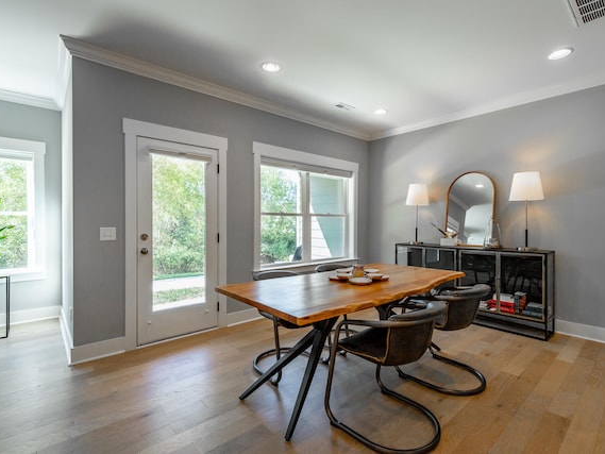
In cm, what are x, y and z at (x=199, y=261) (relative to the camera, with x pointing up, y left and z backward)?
(-36, 110, -342)

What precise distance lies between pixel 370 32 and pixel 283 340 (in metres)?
2.83

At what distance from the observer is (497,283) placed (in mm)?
3483

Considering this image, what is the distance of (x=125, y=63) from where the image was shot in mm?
2906

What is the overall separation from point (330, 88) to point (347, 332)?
264cm

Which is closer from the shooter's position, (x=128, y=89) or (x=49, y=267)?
(x=128, y=89)

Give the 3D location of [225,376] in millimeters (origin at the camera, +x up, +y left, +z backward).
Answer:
(-1148, 582, -2435)

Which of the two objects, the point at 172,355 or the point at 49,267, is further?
the point at 49,267

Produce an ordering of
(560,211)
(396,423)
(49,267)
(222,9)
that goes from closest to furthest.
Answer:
(396,423)
(222,9)
(560,211)
(49,267)

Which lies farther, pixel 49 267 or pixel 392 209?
pixel 392 209

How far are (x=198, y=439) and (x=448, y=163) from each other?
4161mm

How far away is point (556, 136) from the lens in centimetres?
337

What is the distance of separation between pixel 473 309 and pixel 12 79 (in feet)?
15.8

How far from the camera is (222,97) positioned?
11.6 ft

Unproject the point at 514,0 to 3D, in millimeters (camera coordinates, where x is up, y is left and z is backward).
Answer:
(1513, -1415, -2059)

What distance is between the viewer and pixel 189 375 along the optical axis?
246 cm

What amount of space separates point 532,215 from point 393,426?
303 centimetres

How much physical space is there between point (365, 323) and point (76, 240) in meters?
2.51

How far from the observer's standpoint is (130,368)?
2601 mm

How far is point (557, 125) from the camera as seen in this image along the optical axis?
3.36m

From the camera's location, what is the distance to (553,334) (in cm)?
329

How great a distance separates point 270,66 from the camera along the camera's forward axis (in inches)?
118

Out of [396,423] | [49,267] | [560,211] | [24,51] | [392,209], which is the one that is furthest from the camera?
[392,209]
